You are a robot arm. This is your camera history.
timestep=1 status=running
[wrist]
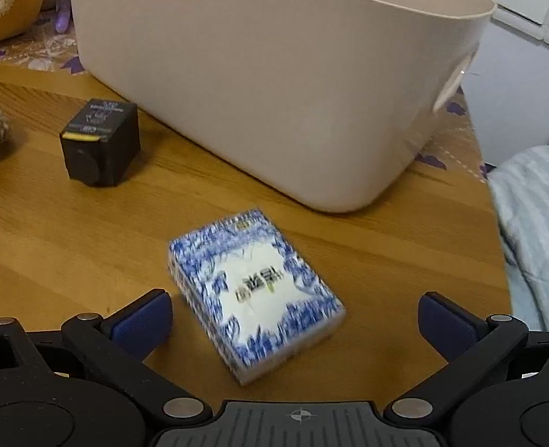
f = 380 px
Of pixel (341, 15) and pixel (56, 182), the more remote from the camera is pixel (56, 182).
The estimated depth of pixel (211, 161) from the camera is 23.1 centimeters.
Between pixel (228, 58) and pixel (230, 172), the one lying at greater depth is pixel (230, 172).
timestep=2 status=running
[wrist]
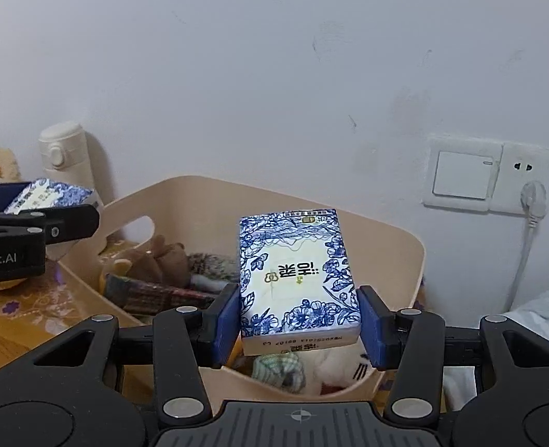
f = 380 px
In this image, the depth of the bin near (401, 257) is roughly 32.9 centimeters.
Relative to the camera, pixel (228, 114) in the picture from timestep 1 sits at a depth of 19.3 centimeters.
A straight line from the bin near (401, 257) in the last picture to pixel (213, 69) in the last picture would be 28.0 centimeters long.
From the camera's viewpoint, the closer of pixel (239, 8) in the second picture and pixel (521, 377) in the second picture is pixel (521, 377) in the second picture.
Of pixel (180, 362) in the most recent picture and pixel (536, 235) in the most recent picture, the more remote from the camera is pixel (536, 235) in the most recent picture.
